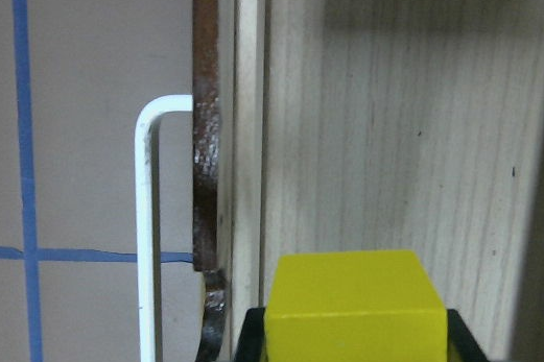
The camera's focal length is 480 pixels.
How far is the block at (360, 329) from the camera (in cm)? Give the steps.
Actual size ~ 5.0 cm
Edge pixels: (265, 331), (446, 329)
Size in pixels = sqrt((446 - 265)**2 + (331 - 329)**2) = 181 px
Distance = focal length * actual size / size in pixels = 480 * 5.0 / 181 = 13.3 cm
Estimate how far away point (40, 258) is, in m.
0.378
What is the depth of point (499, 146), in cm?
25.3
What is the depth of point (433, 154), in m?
0.252
